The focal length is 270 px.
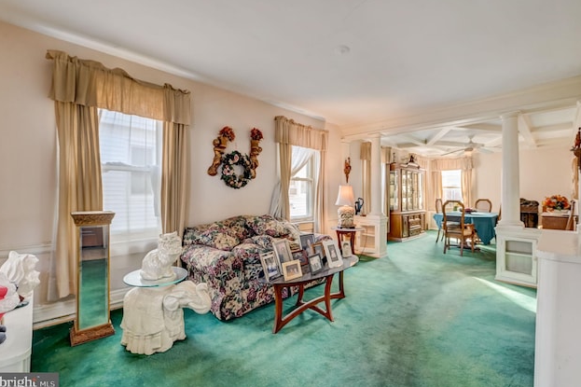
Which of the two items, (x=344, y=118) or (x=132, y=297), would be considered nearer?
(x=132, y=297)

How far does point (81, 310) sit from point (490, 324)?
3.59 m

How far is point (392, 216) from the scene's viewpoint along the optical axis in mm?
6806

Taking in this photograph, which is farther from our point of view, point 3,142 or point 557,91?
point 557,91

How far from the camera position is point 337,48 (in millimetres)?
2624

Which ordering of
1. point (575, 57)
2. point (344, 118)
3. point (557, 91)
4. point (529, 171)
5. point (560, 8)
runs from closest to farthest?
point (560, 8), point (575, 57), point (557, 91), point (344, 118), point (529, 171)

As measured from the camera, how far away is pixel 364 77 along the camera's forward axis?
10.8ft

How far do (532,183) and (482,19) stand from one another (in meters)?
6.91

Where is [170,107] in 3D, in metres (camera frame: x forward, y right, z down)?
(3.05, -1.36, -0.97)

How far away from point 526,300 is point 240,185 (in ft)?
12.2

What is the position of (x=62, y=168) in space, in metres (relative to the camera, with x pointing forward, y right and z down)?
(2.40, -2.03, -0.22)

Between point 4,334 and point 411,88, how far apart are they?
167 inches

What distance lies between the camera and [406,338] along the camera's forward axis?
2231mm

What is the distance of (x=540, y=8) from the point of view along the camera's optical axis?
2.02m

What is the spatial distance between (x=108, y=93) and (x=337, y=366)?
312 cm

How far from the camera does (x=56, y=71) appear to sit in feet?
7.72

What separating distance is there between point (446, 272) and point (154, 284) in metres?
4.02

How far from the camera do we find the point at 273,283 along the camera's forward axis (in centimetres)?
217

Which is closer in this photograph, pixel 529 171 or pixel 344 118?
pixel 344 118

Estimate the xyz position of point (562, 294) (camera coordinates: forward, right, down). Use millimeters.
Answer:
(1168, 1203, 444)

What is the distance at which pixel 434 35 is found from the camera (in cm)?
238

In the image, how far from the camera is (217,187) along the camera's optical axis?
3589mm

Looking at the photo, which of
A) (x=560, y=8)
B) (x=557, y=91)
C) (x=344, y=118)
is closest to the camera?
(x=560, y=8)
